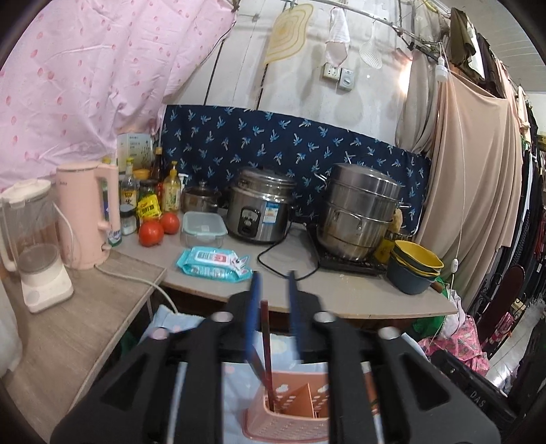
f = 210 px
How much is the distance from the surface at <356, 292> to the grey counter at <341, 290>? (Unit: mm) Roughly is fine. -> 56 mm
At what distance from the camera does the steel steamer pot at <358, 215> appear? (Unit: mm) Roughly is fine. -> 641 mm
Could you tell me how far apart the rice cooker at <259, 212> and the wipes pack at <213, 261> really are? (Unit: mm) Roughly is fine. -> 258 mm
